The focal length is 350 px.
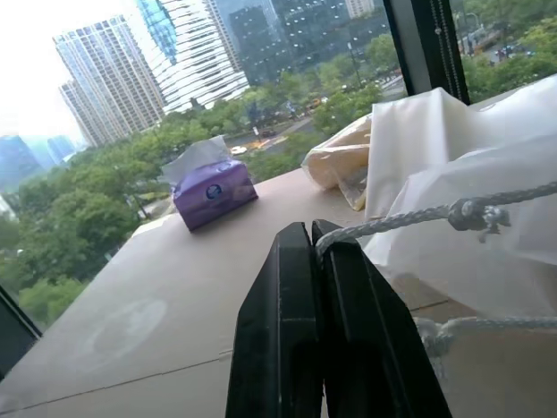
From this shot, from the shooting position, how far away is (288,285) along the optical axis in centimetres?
6.6

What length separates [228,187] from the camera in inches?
25.64

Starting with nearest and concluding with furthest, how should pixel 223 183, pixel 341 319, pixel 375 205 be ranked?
pixel 341 319 < pixel 375 205 < pixel 223 183

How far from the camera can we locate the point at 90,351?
0.420 meters

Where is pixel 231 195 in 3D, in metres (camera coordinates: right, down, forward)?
(-0.088, -0.025, 0.658)

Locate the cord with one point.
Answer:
[392,223]

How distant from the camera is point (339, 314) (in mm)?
63

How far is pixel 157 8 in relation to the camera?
960 millimetres

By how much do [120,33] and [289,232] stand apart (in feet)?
3.685

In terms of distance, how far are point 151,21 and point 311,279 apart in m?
1.112

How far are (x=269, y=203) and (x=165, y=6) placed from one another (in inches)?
27.70

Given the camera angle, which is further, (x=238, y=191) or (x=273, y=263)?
(x=238, y=191)

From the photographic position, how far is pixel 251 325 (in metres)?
0.063

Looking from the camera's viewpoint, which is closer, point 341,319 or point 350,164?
point 341,319

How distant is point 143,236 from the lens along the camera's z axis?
2.476ft

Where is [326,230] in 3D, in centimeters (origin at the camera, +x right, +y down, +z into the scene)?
(1.1, 0.5, 8.1)

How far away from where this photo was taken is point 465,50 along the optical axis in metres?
0.956
